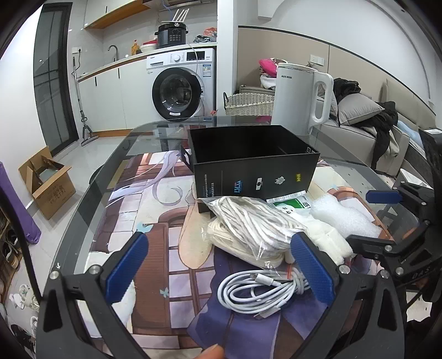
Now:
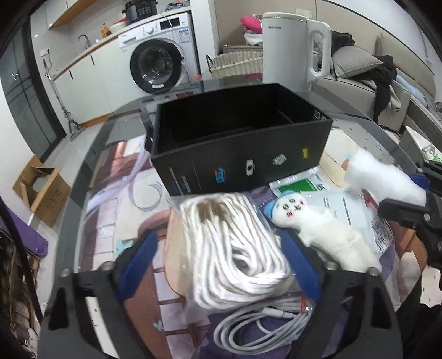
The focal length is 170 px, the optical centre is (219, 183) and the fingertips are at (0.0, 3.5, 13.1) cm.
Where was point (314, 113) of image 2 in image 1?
[307, 149]
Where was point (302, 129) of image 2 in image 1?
[298, 158]
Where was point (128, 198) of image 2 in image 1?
[152, 194]
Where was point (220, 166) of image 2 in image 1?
[239, 179]
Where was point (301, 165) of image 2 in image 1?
[293, 188]
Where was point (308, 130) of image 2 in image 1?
[302, 159]
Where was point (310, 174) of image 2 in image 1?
[299, 195]
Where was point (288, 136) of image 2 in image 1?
[288, 163]
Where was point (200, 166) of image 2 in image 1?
[226, 176]
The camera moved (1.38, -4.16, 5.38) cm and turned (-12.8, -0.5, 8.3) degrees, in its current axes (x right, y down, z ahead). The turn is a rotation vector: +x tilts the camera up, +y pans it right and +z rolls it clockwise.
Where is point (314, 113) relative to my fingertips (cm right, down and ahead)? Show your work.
Match in image 1: (307, 149)
Lens distortion: too large to triangulate
Depth by eye ≈ 16.1 cm
Right of the camera ≈ 10.9 cm
Down from the camera ≈ -8.0 cm
Offset = (right, down, depth) - fingertips = (10.9, -8.0, 16.1) - (0.0, 3.5, 13.1) = (10.9, -11.5, 3.0) cm
Would the fingertips close on that exact spot? no
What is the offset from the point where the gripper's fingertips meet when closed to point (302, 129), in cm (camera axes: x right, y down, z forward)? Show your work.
Match in image 1: (298, 158)
Lens distortion: too large to triangulate
Depth by eye ≈ 13.6 cm
Right of the camera ≈ 7.5 cm
Down from the camera ≈ -4.9 cm
Offset = (right, down, depth) - fingertips = (7.5, -4.9, 13.6) - (0.0, 3.5, 13.1) = (7.5, -8.4, 0.5) cm
Would the fingertips close on that exact spot? no
